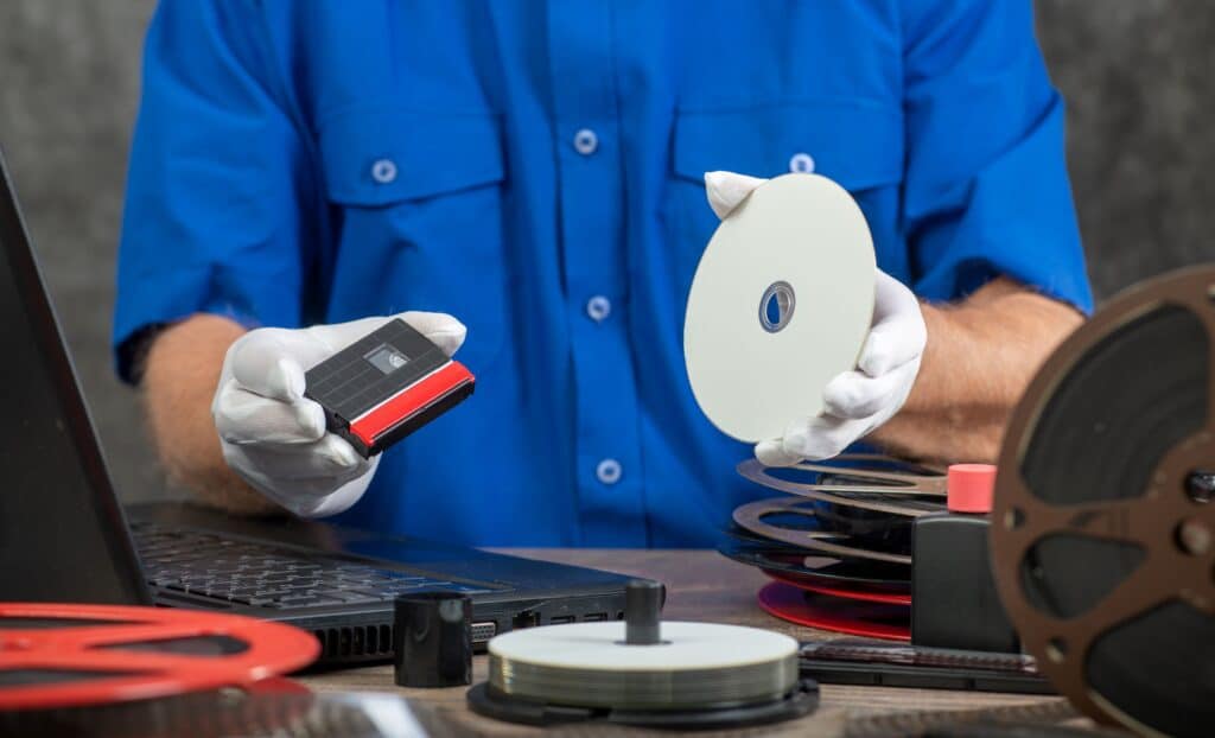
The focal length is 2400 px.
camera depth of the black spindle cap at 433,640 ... 920mm
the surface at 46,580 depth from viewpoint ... 910mm
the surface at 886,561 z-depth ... 1043mm
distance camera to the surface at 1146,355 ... 796mm
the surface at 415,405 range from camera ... 1101mm
